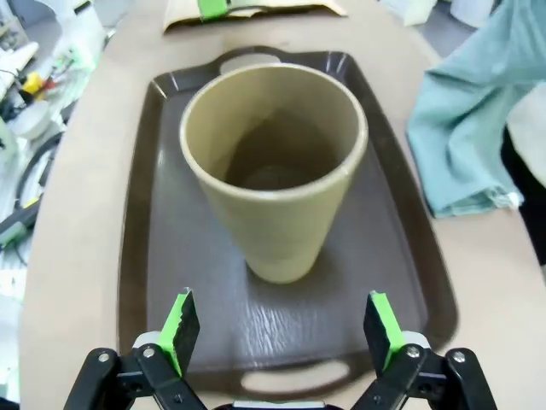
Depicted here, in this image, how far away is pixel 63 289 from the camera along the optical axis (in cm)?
26.8

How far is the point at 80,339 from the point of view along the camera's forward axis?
24.2 cm

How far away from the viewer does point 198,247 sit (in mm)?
282

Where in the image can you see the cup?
(274, 172)

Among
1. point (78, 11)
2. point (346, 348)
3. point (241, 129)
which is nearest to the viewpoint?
point (241, 129)

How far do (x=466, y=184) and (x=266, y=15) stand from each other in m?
0.462

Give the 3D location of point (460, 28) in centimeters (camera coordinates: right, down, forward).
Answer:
(169.8, -169.8, 214.7)

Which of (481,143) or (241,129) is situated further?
(481,143)

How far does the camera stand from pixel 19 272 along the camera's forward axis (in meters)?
0.421

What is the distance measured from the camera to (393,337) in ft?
0.321

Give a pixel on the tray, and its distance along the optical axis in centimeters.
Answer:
(171, 256), 27.9 centimeters

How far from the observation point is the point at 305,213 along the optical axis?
131 mm

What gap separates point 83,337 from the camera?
0.243m

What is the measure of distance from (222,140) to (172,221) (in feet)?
0.471

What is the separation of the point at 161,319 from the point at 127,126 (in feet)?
0.867

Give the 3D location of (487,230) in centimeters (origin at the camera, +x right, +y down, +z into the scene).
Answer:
(22.6, 1.9, 27.8)

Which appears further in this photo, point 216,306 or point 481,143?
point 481,143

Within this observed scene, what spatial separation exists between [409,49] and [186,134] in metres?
0.464

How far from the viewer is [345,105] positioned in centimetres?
14.7
